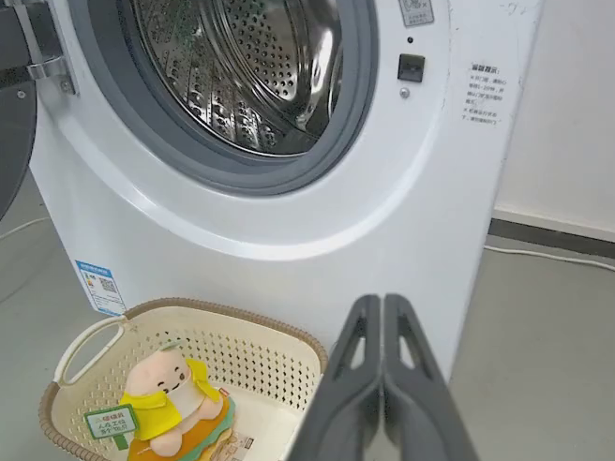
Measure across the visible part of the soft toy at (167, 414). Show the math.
Physical span: about 13.4 cm
Edges: (125, 386), (215, 445)
Apparent span = sqrt((215 - 125)^2 + (445 - 386)^2) = 108 px
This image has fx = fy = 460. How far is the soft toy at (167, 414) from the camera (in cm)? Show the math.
Depth = focal length * physical span / apparent span = 460 * 13.4 / 108 = 57.1 cm
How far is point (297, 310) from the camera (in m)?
0.62
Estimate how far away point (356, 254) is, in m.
0.53
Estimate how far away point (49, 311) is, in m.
0.83
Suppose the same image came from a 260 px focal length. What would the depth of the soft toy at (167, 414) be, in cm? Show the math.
Depth = focal length * physical span / apparent span = 260 * 13.4 / 108 = 32.3 cm
